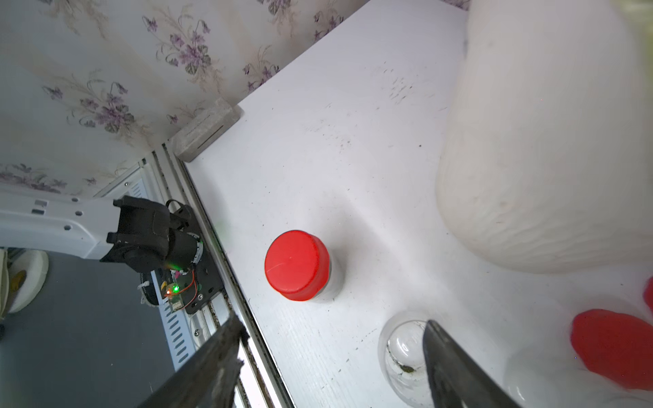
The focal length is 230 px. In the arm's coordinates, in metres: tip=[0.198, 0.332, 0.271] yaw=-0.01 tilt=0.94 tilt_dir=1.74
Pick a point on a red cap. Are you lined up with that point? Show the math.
Red cap: pixel (297, 265)
Spot straight below the gripper: (372, 327)
Offset right in the picture ≈ -0.066 m
Offset up in the picture ≈ 0.054 m
Picture right, in the arm's axes = (cos(yaw), sin(yaw)) = (cos(-0.01), sin(-0.01)) = (1.000, -0.010)
Picture up, in the arm's axes = (-sin(yaw), cos(yaw)) = (0.010, 1.000)
Move = offset right × picture right + offset up × picture up = -0.066 × (1.000, -0.010) + 0.054 × (0.010, 1.000) = (-0.065, 0.055) m
Goal = tip + move = (0.198, 0.332) + (-0.065, 0.055) = (0.133, 0.387) m
Length of the move = √((-0.065)² + 0.055²) = 0.085 m
Lined up (within 0.02 m)? 0.085 ≥ 0.02, so no
